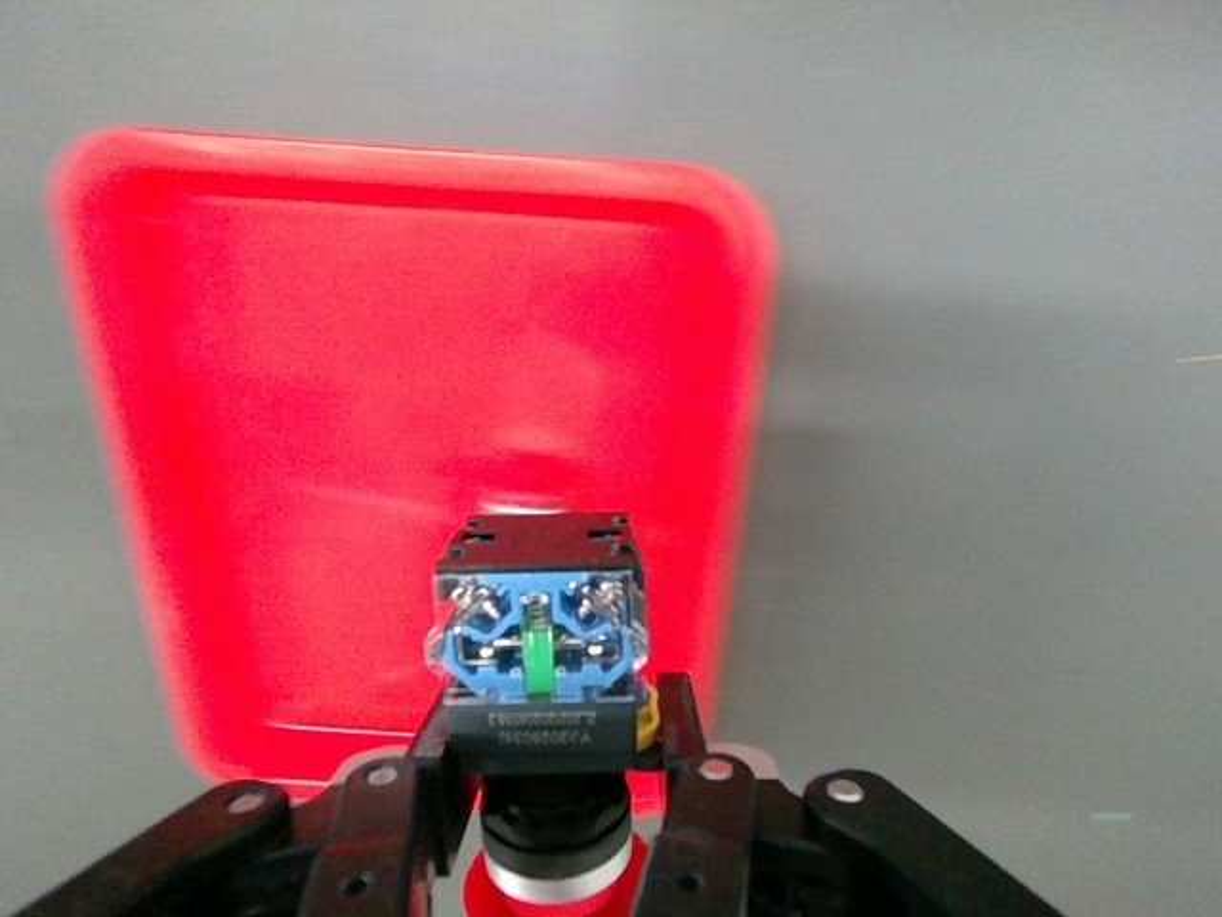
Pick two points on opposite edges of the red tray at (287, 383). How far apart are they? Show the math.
True size ≈ 29.9 cm
Edge pixels: (107, 454), (743, 495)
Apparent size = √((743 - 107)² + (495 - 454)²) = 637 px
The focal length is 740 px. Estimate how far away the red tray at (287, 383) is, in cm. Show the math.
Distance from the camera = focal length · true size / apparent size = 740 · 29.9 / 637 = 34.7 cm
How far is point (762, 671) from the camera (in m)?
0.40
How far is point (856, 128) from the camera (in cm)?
28.9
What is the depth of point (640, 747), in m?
0.13
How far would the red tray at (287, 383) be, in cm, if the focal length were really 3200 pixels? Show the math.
Distance from the camera = focal length · true size / apparent size = 3200 · 29.9 / 637 = 150.2 cm
